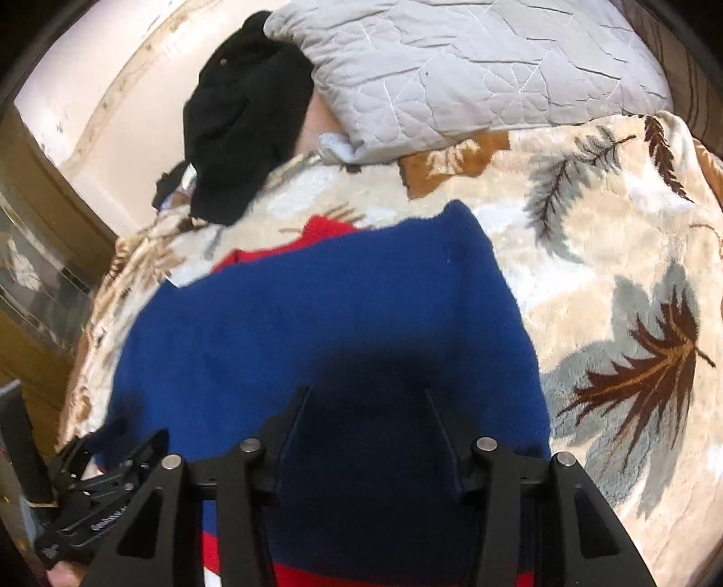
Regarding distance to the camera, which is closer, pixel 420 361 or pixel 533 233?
pixel 420 361

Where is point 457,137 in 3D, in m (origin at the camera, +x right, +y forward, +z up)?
(0.092, 0.227, 0.185)

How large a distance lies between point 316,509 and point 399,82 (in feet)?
1.13

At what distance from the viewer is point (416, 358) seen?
130 millimetres

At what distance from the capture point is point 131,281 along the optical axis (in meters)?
0.46

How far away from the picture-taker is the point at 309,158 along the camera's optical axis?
0.38m

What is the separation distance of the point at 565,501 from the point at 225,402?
17.5 cm

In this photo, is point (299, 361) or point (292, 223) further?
point (292, 223)

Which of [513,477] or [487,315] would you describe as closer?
[513,477]

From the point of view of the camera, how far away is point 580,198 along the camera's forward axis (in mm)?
160

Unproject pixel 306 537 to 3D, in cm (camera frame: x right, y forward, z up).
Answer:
(-2.9, 10.2, -10.6)

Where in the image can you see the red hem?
(301, 579)

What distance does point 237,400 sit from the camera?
5.90 inches

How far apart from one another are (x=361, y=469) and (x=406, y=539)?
1.61 inches

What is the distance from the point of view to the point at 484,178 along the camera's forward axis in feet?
0.68

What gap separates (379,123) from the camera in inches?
8.91

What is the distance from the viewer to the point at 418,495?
104 mm

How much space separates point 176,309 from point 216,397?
0.474ft
